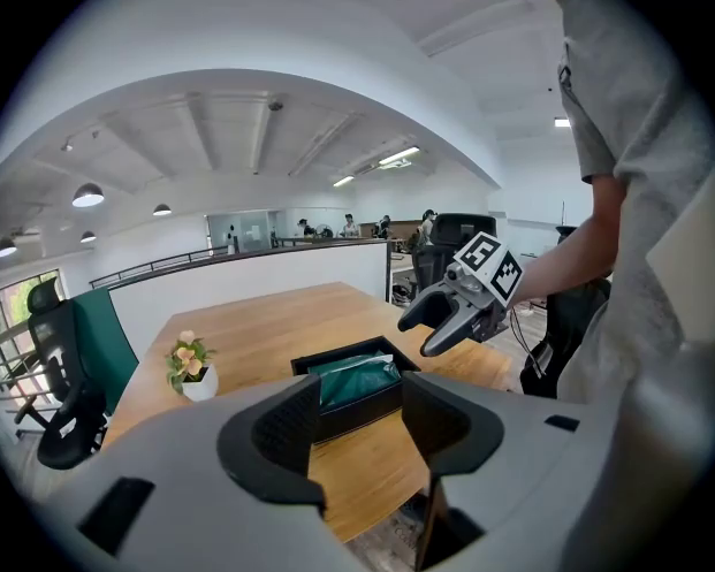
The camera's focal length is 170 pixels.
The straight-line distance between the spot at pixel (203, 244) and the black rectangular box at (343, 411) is 6.21 m.
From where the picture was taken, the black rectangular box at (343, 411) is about 0.22 m away.
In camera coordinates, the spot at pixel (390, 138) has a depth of 3.38 m.
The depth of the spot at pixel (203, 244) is 4.13 m.
